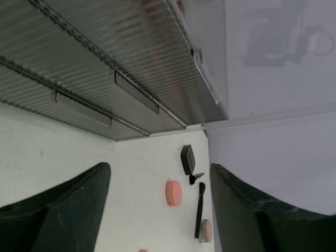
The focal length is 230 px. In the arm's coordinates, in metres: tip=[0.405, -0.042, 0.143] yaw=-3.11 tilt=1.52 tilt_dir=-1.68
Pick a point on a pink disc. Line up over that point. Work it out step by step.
Pink disc: at (173, 193)
Spot straight below the gripper: (21, 190)
Gap right in the picture ≈ 0.305 m
Gap up in the picture ≈ 0.089 m
Picture right, in the arm's axes = (cos(yaw), sin(yaw)) = (cos(-3.11), sin(-3.11)) = (-1.000, -0.032)
Picture up, in the arm's axes = (-sin(yaw), cos(yaw)) = (0.032, -1.000)
Move = gap right × picture right + gap up × picture up = 0.305 × (-1.000, -0.032) + 0.089 × (0.032, -1.000) = (-0.302, -0.099) m
Target = tip + move = (0.405, -0.042) + (-0.302, -0.099) = (0.103, -0.141) m
Distance to move = √((-0.302)² + (-0.099)²) = 0.318 m
Lined up to begin with (within 0.02 m)? 0.318 ≥ 0.02, so no
